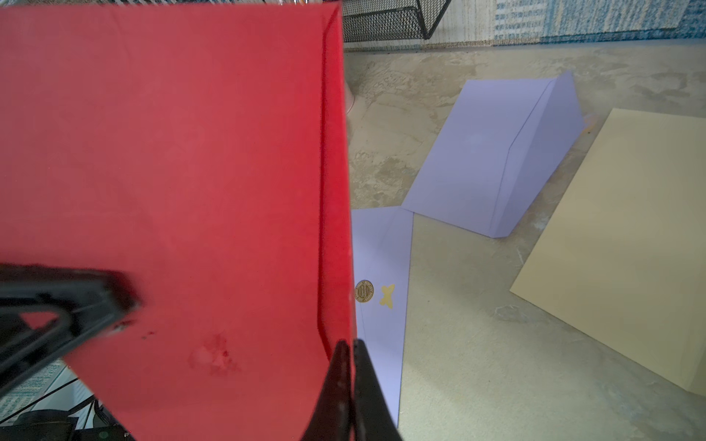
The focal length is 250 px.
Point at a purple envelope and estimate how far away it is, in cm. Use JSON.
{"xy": [513, 126], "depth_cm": 31.2}
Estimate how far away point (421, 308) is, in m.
0.261
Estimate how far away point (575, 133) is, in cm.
27.1
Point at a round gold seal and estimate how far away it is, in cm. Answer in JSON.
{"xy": [364, 288], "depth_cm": 30.0}
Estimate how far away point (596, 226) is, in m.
0.227
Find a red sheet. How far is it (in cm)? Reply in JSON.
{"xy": [175, 166], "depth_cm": 7.9}
